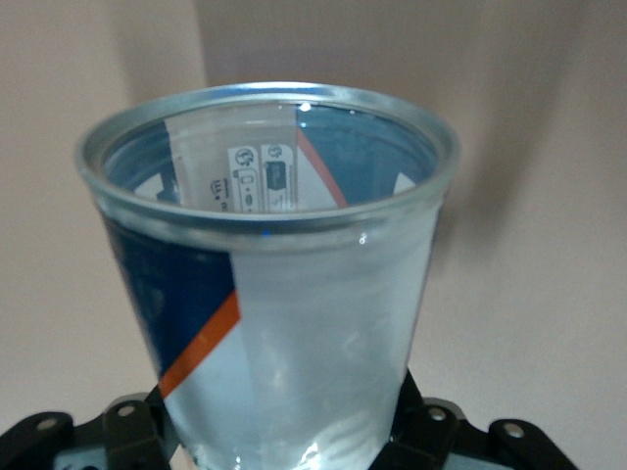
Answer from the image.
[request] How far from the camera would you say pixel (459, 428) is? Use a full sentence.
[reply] From where the picture was taken, pixel (459, 428) is about 10.5 cm away.
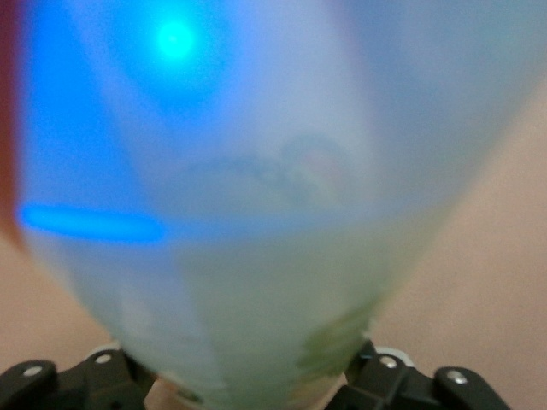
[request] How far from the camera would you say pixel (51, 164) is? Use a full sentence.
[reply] From where the picture was taken, pixel (51, 164) is about 22.0 cm away.
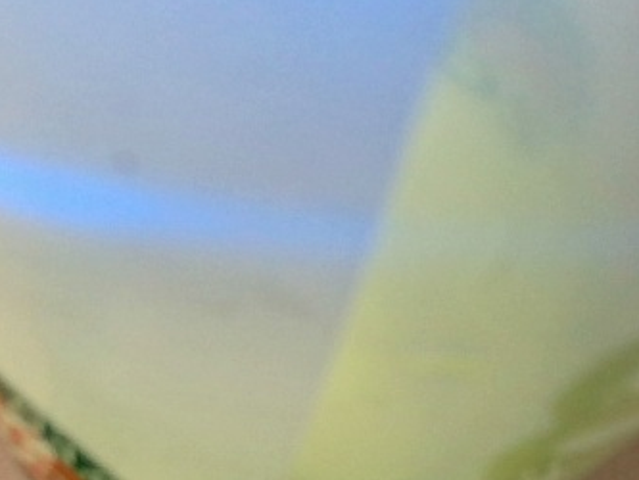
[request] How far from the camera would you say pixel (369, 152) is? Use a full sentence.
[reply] From where the picture was taken, pixel (369, 152) is about 9.7 cm away.
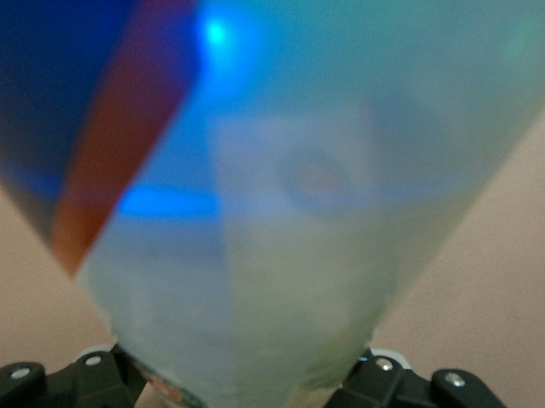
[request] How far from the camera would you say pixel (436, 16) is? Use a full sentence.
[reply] From where the picture was taken, pixel (436, 16) is about 13.1 cm away.
